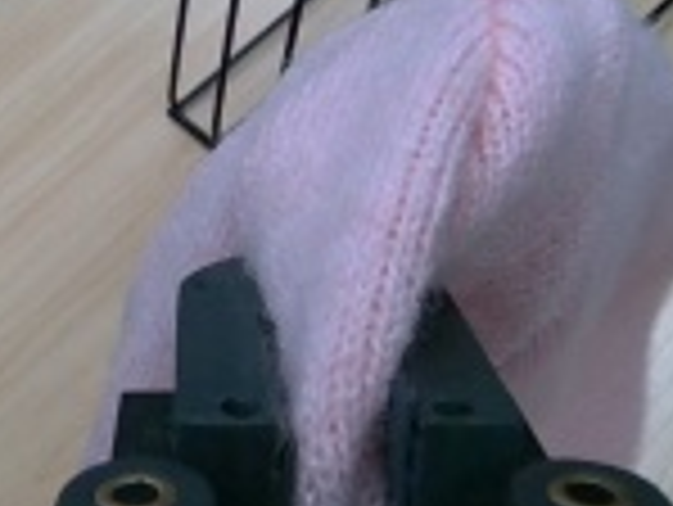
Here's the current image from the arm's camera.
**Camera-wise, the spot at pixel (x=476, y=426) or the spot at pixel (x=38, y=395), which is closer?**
spot at pixel (x=476, y=426)

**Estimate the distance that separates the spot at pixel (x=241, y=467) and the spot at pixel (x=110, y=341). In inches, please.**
12.2

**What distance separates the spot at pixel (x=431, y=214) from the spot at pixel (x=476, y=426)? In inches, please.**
0.9

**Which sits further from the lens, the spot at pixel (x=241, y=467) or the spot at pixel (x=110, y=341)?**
spot at pixel (x=110, y=341)

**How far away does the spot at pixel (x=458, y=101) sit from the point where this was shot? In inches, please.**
3.9

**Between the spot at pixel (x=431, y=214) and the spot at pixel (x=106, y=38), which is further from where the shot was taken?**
spot at pixel (x=106, y=38)

